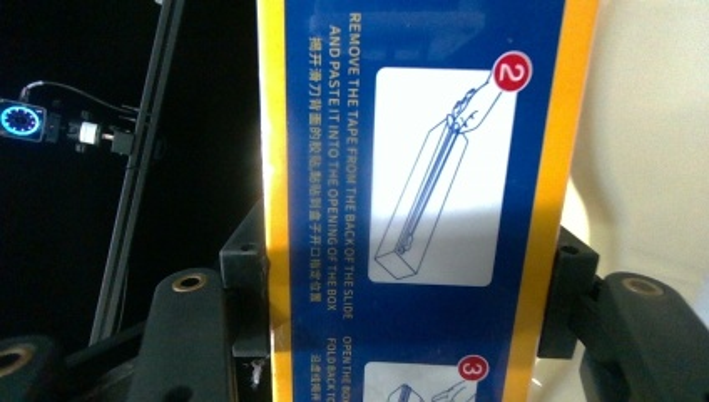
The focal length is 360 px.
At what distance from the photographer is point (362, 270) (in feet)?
0.245

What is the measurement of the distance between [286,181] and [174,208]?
0.877 metres

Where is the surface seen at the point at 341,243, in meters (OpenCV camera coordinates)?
(-0.002, 0.009, 0.074)

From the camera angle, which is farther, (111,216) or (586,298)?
(111,216)

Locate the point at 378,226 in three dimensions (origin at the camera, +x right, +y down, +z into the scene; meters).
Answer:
(0.005, 0.005, 0.072)

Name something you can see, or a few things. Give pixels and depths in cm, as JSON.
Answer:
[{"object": "printed blue instruction panel", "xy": [418, 193], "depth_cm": 7.0}]

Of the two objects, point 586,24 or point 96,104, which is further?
point 96,104

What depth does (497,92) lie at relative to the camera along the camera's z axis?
65 mm

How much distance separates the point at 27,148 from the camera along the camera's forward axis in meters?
0.710

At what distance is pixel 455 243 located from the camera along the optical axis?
7.3cm

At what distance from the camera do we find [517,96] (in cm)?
6.5

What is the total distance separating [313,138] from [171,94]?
85.0cm

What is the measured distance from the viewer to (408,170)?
2.74 inches

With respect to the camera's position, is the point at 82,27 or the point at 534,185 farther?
the point at 82,27

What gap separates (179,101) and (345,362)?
0.858m

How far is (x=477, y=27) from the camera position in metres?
0.063

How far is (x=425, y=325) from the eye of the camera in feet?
0.253
